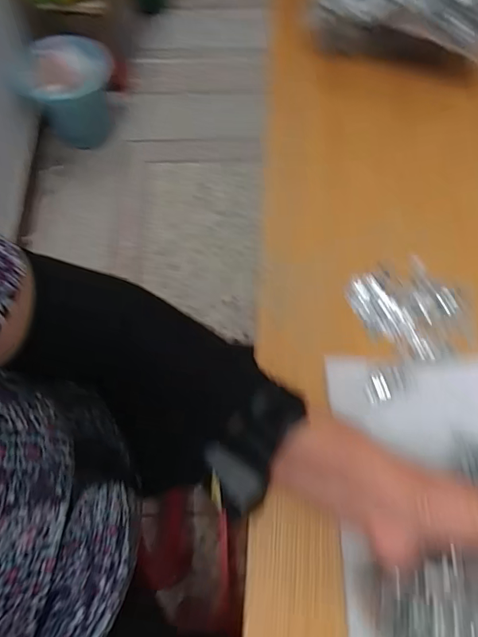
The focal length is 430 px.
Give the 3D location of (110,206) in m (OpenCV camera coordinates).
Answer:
(-0.440, -0.383, 1.466)

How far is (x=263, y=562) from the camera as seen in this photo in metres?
0.36

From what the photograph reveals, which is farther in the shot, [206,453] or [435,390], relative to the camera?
[435,390]

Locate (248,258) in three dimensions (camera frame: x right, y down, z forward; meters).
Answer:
(0.029, -0.179, 1.280)

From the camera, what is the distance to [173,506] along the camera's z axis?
106.2 centimetres

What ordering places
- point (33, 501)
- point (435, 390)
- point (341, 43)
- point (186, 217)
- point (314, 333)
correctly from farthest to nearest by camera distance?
point (186, 217), point (314, 333), point (341, 43), point (435, 390), point (33, 501)

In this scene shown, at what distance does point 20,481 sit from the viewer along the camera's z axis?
0.28m

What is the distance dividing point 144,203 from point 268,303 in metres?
0.54

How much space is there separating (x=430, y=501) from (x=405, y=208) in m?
0.78

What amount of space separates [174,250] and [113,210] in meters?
0.31

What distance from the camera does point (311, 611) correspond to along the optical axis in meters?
0.34

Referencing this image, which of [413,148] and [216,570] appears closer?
[413,148]

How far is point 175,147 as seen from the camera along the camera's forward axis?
158.5cm

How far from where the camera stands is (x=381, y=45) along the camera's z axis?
53.1 cm

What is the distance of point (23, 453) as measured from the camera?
0.924 feet

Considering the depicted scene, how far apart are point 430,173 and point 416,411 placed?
1.911 feet

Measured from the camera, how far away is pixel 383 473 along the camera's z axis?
289mm

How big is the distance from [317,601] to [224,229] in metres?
1.12

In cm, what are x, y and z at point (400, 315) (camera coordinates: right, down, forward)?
(15.7, -0.3, 42.0)

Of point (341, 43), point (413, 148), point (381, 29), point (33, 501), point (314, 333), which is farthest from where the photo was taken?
point (314, 333)

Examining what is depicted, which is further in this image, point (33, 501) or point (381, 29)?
point (381, 29)

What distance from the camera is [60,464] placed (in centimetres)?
33.5

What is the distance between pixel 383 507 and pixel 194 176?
133.6cm
